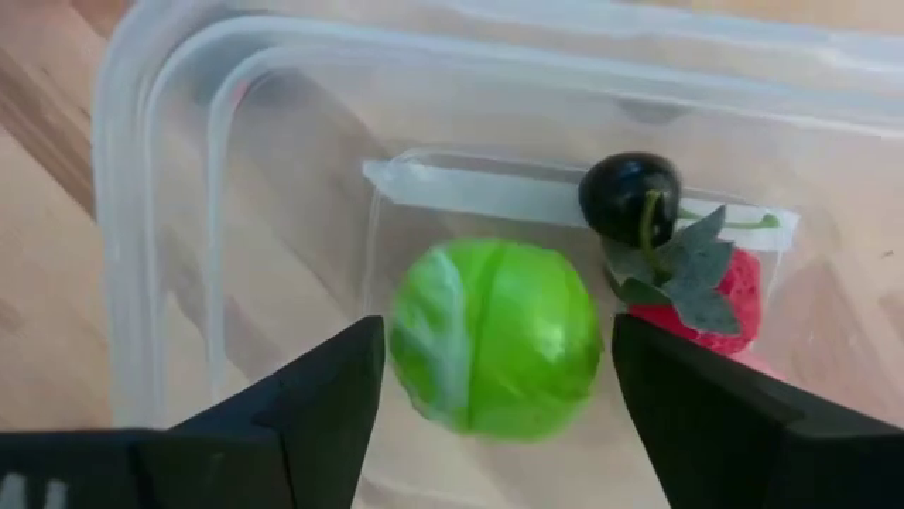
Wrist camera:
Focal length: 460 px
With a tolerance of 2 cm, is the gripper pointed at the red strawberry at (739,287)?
no
